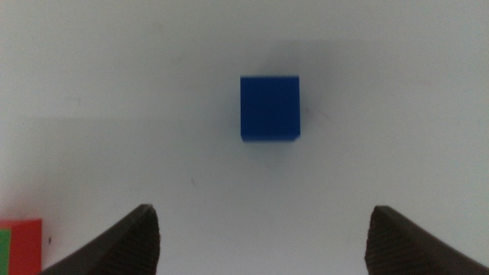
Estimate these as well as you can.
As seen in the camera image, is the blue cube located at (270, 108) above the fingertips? Yes.
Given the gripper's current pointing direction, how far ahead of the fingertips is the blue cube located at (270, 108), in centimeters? 18.3 cm.
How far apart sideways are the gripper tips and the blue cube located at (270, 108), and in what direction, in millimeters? 15 mm right.
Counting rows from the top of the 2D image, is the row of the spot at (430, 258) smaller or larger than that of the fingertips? Larger.
